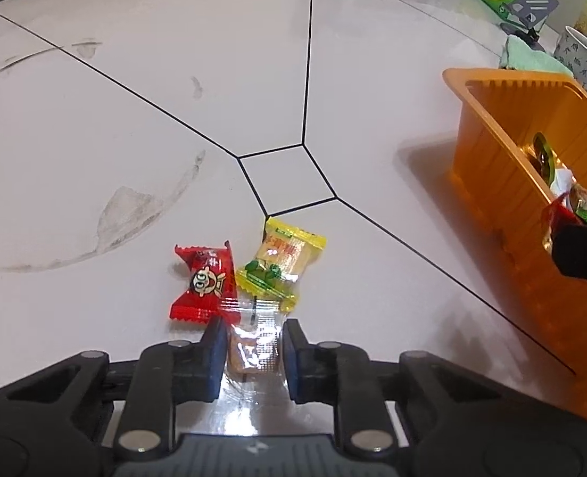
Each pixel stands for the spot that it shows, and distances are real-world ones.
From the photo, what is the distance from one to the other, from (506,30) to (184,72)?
0.516 metres

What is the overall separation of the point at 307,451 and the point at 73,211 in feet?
0.603

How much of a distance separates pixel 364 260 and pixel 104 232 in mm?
138

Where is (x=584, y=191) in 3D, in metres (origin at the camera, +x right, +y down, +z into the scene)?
(0.250, -0.037, 0.271)

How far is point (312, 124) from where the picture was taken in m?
0.262

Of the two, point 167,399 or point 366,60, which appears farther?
point 366,60

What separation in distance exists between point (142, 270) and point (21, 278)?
0.065 m

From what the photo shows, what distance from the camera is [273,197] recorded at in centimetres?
22.1

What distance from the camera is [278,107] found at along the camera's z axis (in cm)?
26.4

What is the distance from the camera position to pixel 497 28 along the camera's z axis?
492 millimetres

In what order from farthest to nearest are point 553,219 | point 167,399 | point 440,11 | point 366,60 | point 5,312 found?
point 440,11 > point 366,60 > point 5,312 > point 553,219 > point 167,399

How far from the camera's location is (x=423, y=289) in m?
0.210

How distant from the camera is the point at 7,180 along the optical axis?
0.189 m

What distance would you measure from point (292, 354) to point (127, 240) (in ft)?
0.387

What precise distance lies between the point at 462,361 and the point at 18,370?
21.9cm

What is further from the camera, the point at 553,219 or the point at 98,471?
the point at 553,219

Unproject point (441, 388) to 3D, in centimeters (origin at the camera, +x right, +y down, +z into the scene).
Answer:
(3.2, 3.2, 7.6)

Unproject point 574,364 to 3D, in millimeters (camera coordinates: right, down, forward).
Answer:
(176, 78, 192)

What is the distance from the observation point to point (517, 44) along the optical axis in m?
0.410

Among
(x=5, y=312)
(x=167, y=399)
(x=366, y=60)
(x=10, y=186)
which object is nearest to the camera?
(x=167, y=399)

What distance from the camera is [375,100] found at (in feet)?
0.962

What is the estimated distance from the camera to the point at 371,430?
0.065m

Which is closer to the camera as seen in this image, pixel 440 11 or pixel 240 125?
pixel 240 125
